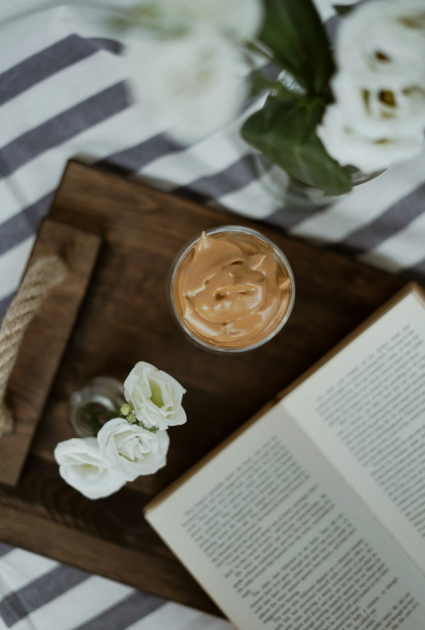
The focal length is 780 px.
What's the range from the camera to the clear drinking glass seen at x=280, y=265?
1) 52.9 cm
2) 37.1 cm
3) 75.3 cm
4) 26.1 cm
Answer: 1) 52.9 cm
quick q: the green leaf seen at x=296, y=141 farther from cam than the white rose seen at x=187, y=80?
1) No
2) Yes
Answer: 2) Yes
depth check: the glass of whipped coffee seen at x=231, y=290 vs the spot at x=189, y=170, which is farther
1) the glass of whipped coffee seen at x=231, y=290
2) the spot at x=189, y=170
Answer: 2) the spot at x=189, y=170
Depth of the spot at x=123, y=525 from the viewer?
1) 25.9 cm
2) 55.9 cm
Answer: 2) 55.9 cm
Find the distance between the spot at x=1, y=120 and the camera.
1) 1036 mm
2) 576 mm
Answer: 2) 576 mm
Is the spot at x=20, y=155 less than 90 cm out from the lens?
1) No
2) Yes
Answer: 2) Yes
